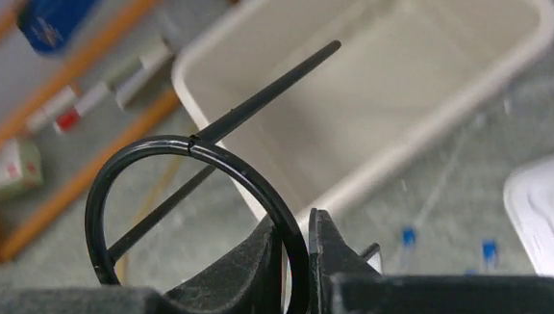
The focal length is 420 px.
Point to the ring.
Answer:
(182, 141)

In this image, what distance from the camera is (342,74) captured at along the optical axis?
0.509m

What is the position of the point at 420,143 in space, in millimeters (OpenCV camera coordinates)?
(113, -10, 317)

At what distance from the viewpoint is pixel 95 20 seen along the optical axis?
468 mm

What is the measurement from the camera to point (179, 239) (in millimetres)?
538

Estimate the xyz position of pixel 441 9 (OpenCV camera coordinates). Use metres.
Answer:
(0.184, -0.164, 0.450)

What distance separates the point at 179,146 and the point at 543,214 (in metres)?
0.382

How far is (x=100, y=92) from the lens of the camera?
613mm

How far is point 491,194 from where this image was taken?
16.37 inches

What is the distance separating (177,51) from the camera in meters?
0.612

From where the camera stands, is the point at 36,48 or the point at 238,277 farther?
the point at 36,48

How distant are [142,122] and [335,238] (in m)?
0.508

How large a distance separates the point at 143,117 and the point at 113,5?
0.155 m

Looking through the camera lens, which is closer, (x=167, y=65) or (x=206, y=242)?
(x=206, y=242)

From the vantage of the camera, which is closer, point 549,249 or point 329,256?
point 329,256

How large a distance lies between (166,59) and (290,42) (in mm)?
188

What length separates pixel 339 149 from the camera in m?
0.486

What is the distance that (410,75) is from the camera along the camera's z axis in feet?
1.566
